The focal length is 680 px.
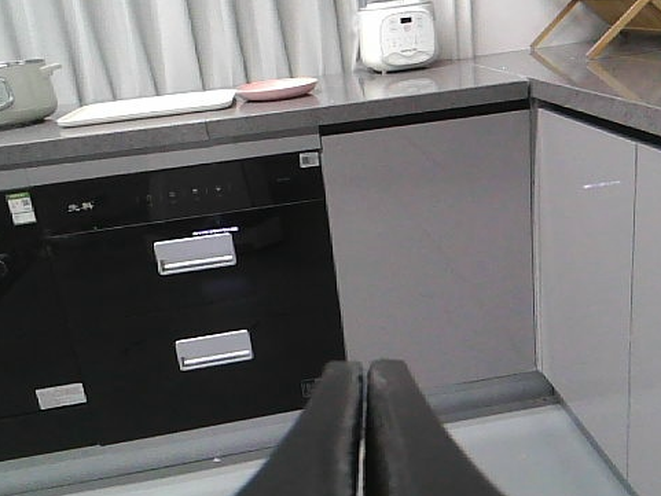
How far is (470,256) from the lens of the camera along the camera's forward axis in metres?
1.569

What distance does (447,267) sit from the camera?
1573mm

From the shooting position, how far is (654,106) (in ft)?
3.229

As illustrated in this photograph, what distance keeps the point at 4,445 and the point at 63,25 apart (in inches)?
43.94

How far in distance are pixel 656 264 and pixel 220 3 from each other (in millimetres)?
1382

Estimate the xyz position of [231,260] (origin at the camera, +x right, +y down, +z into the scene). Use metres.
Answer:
(-0.217, 0.028, 1.520)

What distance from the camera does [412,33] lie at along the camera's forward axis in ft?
5.883

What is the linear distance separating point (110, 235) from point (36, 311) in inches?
9.26

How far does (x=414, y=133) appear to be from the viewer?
145.4cm

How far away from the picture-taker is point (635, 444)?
3.959 feet

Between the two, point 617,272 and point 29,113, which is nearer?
point 617,272

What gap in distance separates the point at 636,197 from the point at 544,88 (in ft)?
1.267

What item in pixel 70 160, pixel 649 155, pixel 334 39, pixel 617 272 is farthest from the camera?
pixel 334 39

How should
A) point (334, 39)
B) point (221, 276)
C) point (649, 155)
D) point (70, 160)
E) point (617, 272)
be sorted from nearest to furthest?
1. point (649, 155)
2. point (617, 272)
3. point (70, 160)
4. point (221, 276)
5. point (334, 39)

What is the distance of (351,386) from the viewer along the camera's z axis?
10.6 centimetres

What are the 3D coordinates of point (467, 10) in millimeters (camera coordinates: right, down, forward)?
(401, -694, 1971)

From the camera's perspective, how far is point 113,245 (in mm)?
1481

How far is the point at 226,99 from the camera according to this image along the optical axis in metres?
1.569

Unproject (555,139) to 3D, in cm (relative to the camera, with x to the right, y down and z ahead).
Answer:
(45.3, -21.8, 135.0)

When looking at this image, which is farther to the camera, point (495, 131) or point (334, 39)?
point (334, 39)

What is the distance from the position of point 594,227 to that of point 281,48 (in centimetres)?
111.0

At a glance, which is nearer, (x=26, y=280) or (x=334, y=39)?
(x=26, y=280)

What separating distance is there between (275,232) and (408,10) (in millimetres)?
724
